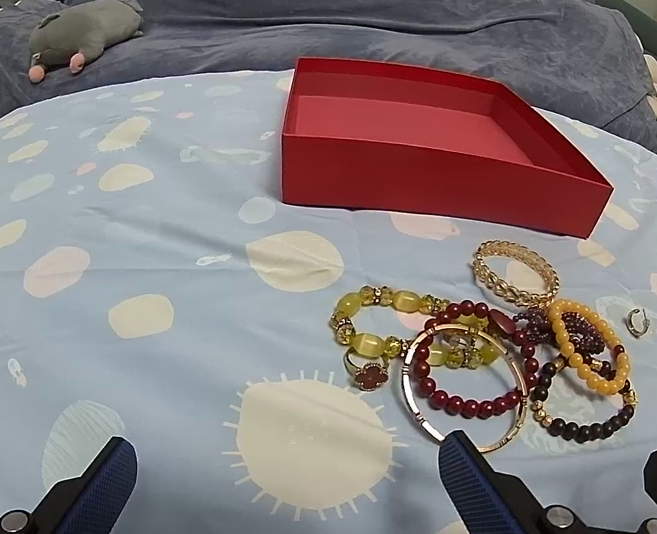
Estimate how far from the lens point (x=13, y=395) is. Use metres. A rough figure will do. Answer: approx. 0.14 metres
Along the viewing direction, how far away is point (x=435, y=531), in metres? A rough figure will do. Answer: approx. 0.12 metres
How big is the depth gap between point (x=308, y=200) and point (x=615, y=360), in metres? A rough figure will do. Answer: approx. 0.07 metres
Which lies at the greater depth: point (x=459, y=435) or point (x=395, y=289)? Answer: point (x=395, y=289)
